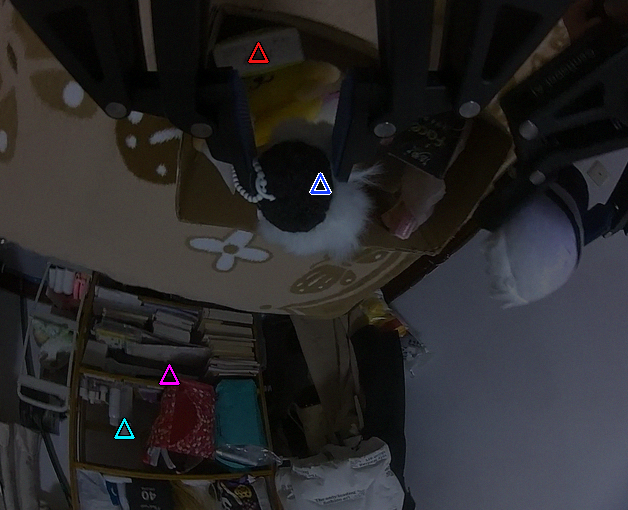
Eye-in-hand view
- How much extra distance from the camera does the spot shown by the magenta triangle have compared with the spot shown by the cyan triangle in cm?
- 20 cm
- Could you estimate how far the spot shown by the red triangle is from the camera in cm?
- 14 cm
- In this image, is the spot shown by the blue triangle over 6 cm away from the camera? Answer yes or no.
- Yes
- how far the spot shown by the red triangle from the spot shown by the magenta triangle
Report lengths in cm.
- 102 cm
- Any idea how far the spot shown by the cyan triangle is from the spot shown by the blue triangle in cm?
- 102 cm
